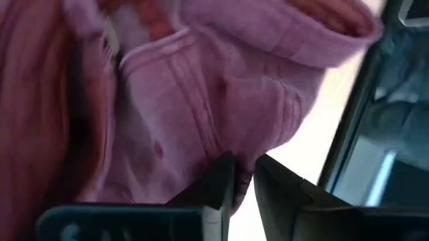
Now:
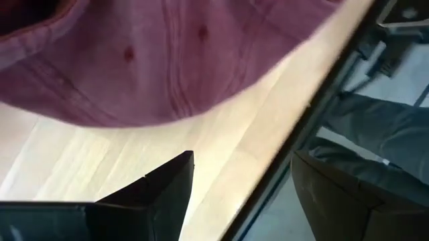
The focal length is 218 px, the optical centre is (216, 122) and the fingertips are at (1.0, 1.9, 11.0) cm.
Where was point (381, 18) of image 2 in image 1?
[402, 14]
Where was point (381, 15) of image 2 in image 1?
[402, 11]
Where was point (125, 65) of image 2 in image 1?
[160, 162]
